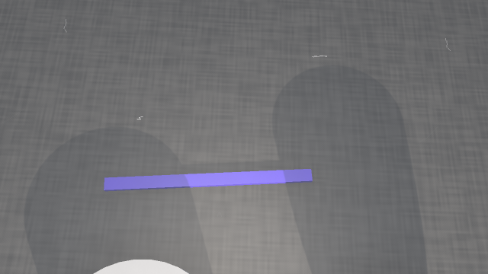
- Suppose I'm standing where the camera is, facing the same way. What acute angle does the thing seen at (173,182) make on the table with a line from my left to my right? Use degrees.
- 3°.
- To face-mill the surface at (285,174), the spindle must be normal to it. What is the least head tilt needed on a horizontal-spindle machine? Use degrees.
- 90°.
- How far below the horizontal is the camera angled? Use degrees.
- 70°.
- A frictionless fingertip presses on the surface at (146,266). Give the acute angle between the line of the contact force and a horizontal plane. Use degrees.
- 90°.
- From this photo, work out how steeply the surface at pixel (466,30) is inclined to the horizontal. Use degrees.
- 0°.
